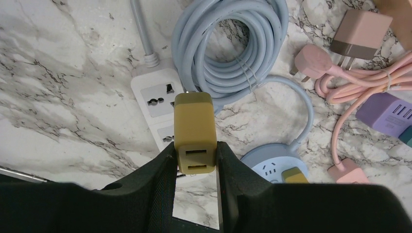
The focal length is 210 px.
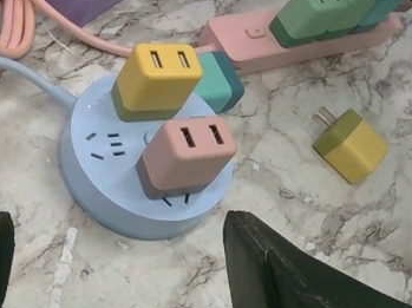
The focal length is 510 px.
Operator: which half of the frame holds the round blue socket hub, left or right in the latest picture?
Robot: left
